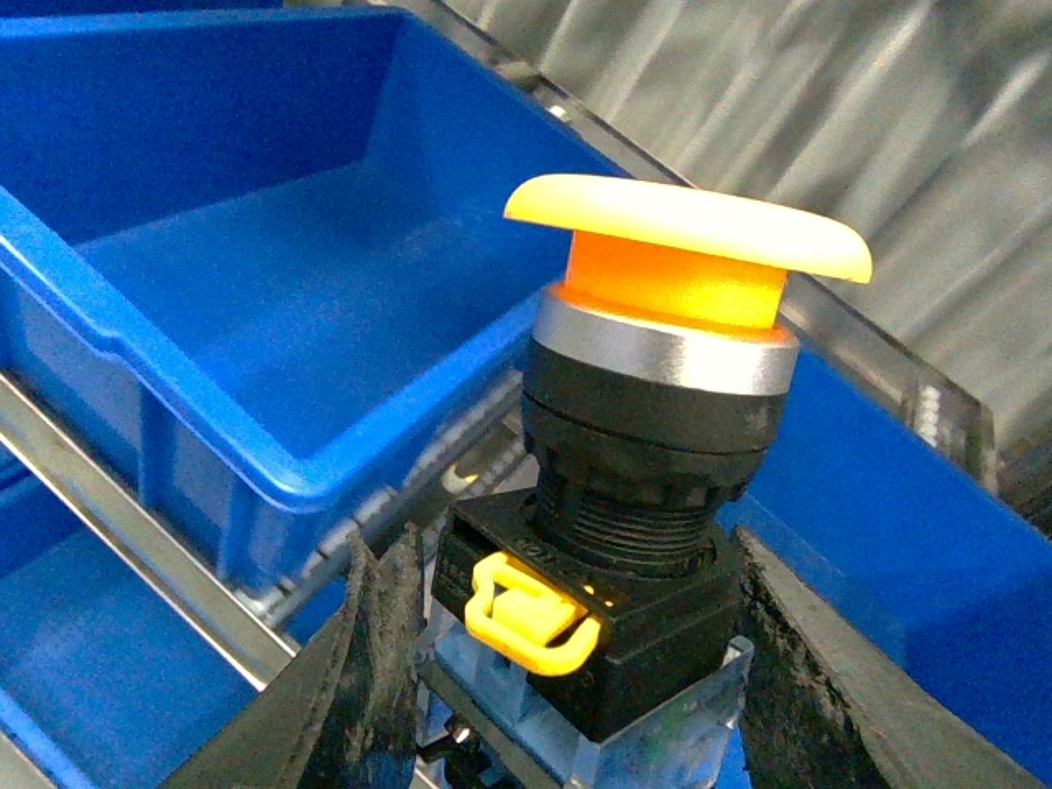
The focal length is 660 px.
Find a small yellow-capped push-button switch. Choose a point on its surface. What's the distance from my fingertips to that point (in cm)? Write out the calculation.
Where the fingertips would meet: pixel (578, 549), depth ≈ 10.0 cm
Small yellow-capped push-button switch: pixel (663, 253), depth ≈ 6.7 cm
Ahead = object depth - fingertip depth = 6.7 - 10.0 = -3.3 cm
Right of the fingertips ≈ 0.6 cm
Down from the fingertips ≈ -3.8 cm
Straight-line distance = √(ahead² + right² + down²) = √((-3.3)² + 0.6² + (-3.8)²) = 5.1 cm
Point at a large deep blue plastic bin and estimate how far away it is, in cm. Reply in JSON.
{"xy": [173, 250], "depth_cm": 53.7}
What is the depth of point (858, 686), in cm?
6.7
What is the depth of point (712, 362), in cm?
6.7
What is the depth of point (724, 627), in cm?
8.3
